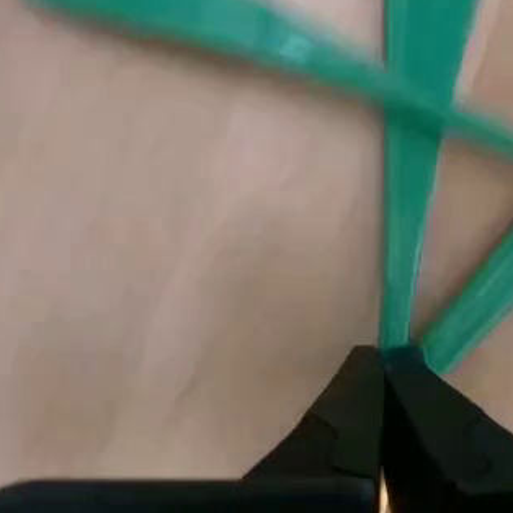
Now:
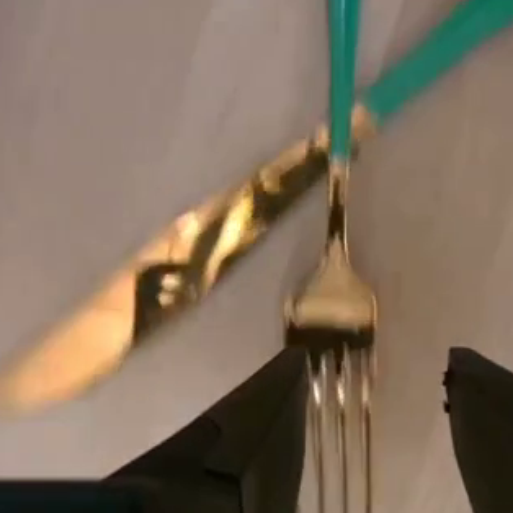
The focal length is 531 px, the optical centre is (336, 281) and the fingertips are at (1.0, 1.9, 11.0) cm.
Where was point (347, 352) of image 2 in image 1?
out of view
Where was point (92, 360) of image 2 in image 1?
out of view
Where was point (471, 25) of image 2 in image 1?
[497, 282]
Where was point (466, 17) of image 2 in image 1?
[492, 271]
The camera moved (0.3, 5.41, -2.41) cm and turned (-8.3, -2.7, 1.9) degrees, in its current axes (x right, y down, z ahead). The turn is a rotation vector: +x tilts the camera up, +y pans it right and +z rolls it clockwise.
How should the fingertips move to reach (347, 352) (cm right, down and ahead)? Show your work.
In image 1: out of view, so can't triangulate
Estimated depth ~ 15.0 cm
Right of the camera = (x - centre x) * depth / focal length = (347 - 336) * 15.0 / 531 = 0.3 cm
Down from the camera = (y - centre y) * depth / focal length = (352 - 281) * 15.0 / 531 = 2.0 cm
Offset = (right, down, depth) - fingertips = (0.3, 2.0, 15.0) - (1.0, 1.9, 11.0) = (-0.7, 0.1, 4.0) cm
If I closed now, would that point be between the fingertips? no
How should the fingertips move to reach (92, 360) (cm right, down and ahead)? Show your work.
In image 1: out of view, so can't triangulate
Estimated depth ~ 14.4 cm
Right of the camera = (x - centre x) * depth / focal length = (92 - 336) * 14.4 / 531 = -6.6 cm
Down from the camera = (y - centre y) * depth / focal length = (360 - 281) * 14.4 / 531 = 2.1 cm
Offset = (right, down, depth) - fingertips = (-6.6, 2.1, 14.4) - (1.0, 1.9, 11.0) = (-7.6, 0.2, 3.4) cm
If I closed now, would that point be between the fingertips? no
